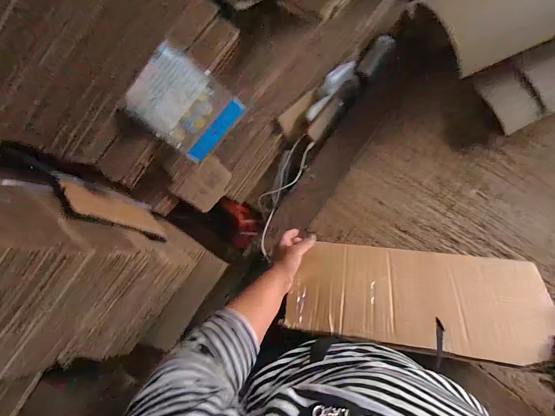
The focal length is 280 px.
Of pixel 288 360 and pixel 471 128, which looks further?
pixel 471 128

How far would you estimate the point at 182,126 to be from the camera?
0.506m

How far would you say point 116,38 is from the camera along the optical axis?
14.94 inches

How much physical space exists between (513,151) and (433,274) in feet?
1.088

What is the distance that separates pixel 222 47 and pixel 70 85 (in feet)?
0.780

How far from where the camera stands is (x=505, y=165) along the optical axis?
60.5 centimetres

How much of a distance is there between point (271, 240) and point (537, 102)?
2.062ft

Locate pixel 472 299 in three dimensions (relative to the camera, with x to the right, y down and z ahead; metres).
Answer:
(0.335, 0.158, 0.480)

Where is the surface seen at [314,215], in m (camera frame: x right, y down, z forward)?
(0.087, 0.018, 0.661)

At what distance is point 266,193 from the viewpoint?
0.735m

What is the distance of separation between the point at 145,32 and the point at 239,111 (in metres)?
0.188

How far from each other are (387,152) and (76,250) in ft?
2.035

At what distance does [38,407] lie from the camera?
2.161ft

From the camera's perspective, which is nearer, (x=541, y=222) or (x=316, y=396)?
(x=316, y=396)

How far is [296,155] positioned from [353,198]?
0.585 feet

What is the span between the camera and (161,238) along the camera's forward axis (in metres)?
0.622

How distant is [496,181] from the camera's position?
60.6cm

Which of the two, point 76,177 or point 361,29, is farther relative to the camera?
point 361,29

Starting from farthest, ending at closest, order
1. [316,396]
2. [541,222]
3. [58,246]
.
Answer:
[541,222] > [58,246] > [316,396]

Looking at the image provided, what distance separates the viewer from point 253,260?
0.829 metres

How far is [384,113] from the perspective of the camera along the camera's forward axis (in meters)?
0.643

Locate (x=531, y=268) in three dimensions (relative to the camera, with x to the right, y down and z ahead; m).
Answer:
(0.462, 0.110, 0.507)

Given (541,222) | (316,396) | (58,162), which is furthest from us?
(541,222)
